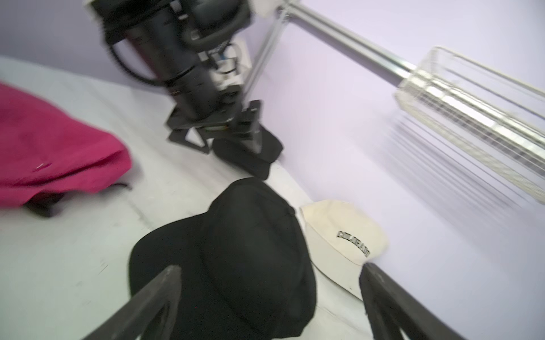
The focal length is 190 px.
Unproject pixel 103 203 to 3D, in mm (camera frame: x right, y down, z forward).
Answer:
(-222, 47, 256)

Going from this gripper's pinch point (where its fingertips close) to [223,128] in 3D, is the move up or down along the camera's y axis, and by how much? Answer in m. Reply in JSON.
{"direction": "up", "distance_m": 0.095}

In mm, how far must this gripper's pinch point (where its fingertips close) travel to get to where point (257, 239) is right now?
139

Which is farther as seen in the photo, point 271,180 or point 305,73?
point 305,73

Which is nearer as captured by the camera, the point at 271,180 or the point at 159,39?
the point at 159,39

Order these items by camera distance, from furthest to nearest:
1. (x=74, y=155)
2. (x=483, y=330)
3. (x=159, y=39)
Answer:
(x=483, y=330) > (x=74, y=155) > (x=159, y=39)

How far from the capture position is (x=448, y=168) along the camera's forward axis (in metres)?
0.41

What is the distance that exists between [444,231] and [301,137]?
0.42 meters

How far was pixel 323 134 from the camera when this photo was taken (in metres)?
0.59

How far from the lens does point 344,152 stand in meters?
0.55

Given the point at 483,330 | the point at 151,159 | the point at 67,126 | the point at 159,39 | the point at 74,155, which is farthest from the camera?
the point at 483,330

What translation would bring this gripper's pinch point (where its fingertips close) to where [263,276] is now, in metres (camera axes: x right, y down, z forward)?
(-0.007, 0.068, 0.124)

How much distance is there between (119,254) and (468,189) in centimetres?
61.7

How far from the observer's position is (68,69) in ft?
1.43

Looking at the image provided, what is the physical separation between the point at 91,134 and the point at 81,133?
11 millimetres

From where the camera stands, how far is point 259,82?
75.2 cm

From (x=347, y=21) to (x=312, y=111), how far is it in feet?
0.79

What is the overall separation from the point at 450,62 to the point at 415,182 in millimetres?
246

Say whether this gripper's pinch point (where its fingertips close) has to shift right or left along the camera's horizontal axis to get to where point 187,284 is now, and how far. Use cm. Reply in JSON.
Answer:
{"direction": "left", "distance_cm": 9.3}

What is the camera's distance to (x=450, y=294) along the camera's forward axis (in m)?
0.41

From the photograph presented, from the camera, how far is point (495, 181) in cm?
37.3

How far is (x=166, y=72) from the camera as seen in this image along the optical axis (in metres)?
0.19

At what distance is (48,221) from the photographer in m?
0.21

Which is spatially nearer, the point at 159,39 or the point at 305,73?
the point at 159,39

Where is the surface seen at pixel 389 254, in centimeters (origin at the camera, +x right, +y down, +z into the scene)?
(30.6, 20.8, 48.4)

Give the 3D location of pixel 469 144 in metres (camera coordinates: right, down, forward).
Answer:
(0.409, -0.042, 0.390)

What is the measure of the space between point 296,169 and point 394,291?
0.58 meters
